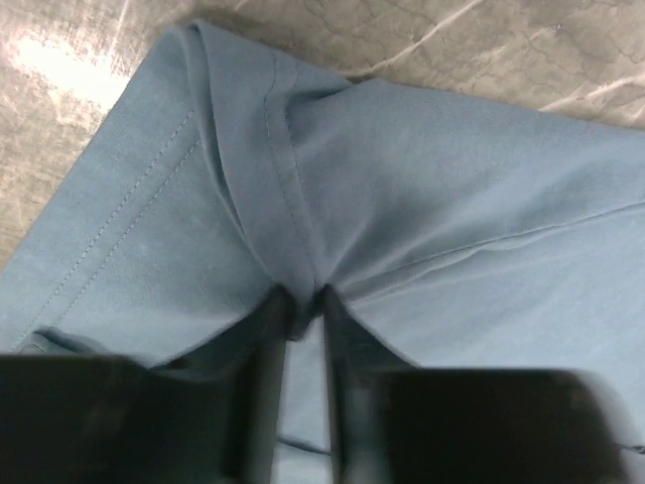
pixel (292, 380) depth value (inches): 7.6
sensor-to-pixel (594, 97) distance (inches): 5.5
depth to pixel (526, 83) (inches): 5.2
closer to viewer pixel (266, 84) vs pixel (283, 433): pixel (266, 84)
